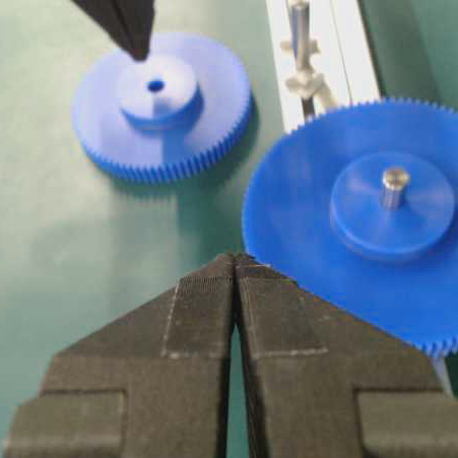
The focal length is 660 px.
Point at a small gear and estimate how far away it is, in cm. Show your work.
Location: (158, 119)
Endpoints: (81, 143), (245, 74)
Size in pixels = sqrt((245 - 81)^2 + (143 - 74)^2) = 178 px
True size ≈ 11.6 cm
Distance = focal length * true size / size in pixels = 660 * 11.6 / 178 = 43.0 cm
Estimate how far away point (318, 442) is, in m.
0.078
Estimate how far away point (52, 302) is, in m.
0.386
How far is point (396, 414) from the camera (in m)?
0.079
